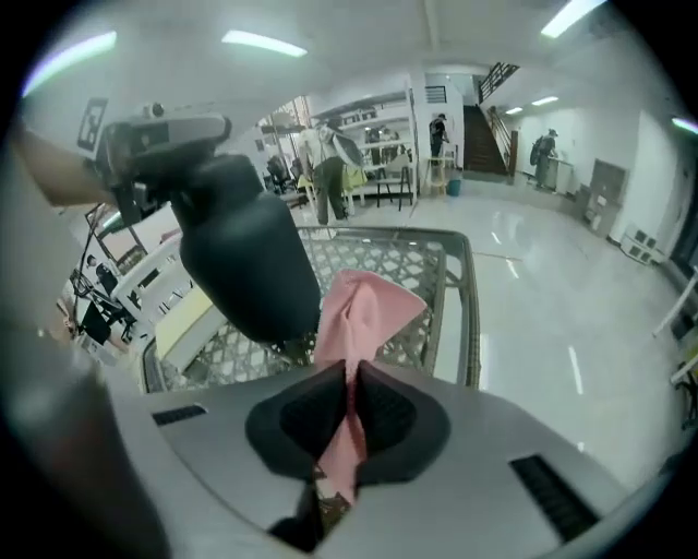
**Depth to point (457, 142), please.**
11 ft

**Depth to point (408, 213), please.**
7 ft

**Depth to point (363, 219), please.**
7 ft

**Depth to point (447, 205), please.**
7 ft

